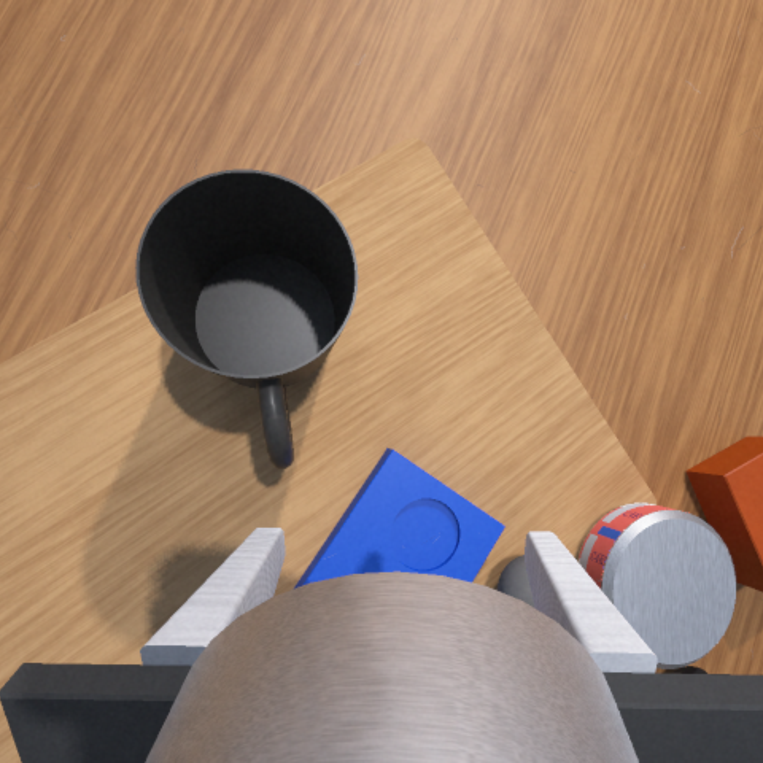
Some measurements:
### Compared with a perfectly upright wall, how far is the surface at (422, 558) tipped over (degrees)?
About 90°.

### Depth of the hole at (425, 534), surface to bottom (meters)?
About 0.004 m.

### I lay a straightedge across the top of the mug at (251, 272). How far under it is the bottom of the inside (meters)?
About 0.090 m.

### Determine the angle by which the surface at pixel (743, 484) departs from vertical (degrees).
About 90°.

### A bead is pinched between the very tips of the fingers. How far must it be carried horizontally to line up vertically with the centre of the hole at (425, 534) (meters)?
About 0.050 m.

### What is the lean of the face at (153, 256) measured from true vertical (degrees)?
About 1°.

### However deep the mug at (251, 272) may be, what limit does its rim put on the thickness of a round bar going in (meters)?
About 0.076 m.

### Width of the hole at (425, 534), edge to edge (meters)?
About 0.038 m.

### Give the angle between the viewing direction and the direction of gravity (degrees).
About 10°.

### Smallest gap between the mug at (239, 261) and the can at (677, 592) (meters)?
About 0.175 m.

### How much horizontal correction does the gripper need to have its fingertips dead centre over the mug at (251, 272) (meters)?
About 0.094 m.

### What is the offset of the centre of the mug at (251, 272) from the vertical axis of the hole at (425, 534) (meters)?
About 0.141 m.

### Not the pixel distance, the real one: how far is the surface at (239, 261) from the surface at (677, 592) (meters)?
About 0.296 m.

